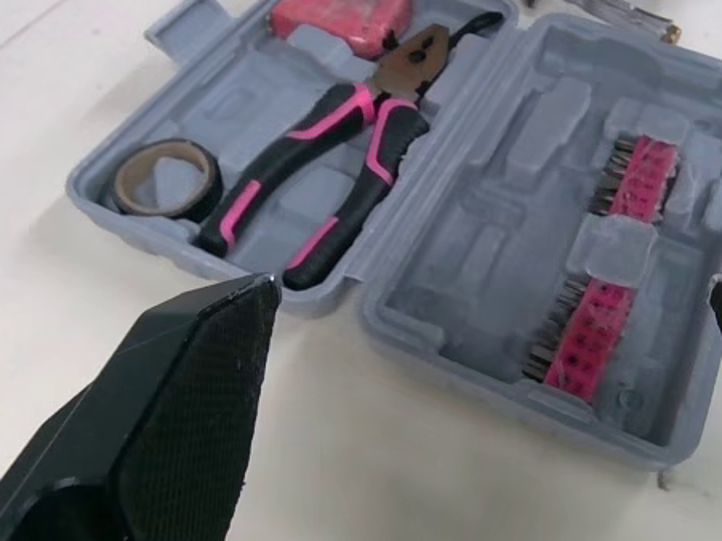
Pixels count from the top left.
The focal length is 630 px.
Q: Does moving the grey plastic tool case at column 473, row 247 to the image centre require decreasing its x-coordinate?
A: yes
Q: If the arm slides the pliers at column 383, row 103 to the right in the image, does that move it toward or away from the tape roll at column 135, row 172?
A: away from
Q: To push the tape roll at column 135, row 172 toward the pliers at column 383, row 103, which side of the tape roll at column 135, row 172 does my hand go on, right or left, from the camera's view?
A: left
